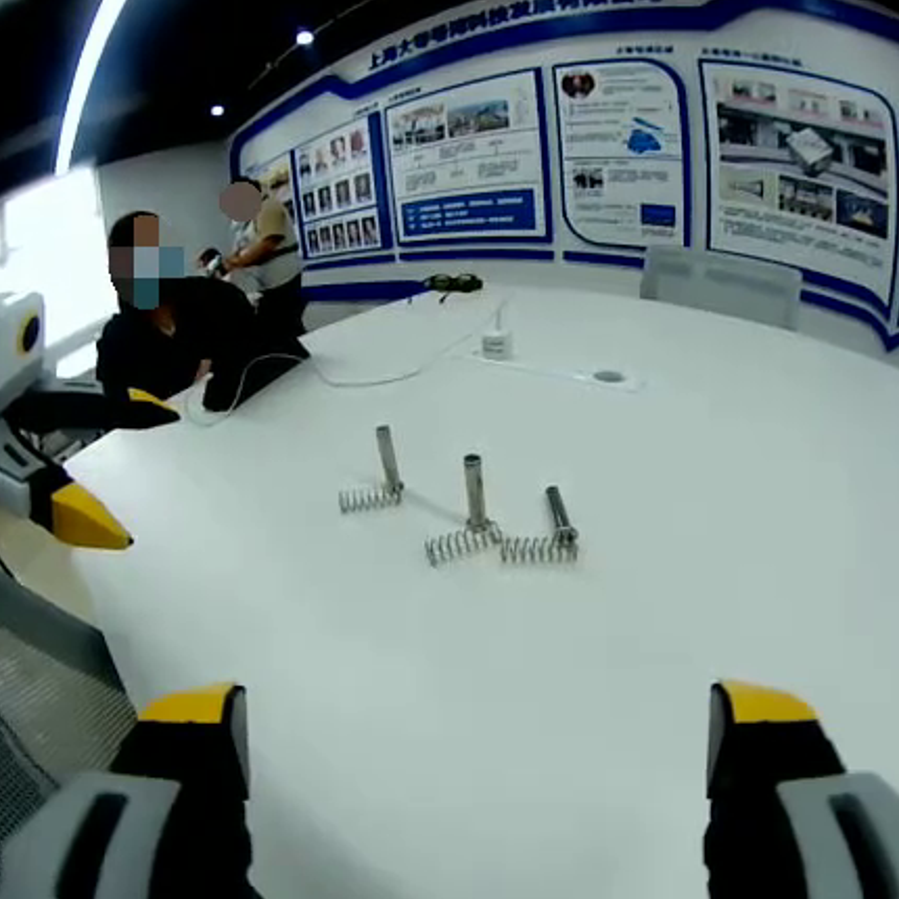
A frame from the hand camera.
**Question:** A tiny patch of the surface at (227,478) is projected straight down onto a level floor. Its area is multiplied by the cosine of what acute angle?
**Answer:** about 0°

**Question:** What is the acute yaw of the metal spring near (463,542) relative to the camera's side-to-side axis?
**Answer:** about 18°

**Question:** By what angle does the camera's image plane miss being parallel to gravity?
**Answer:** about 30°

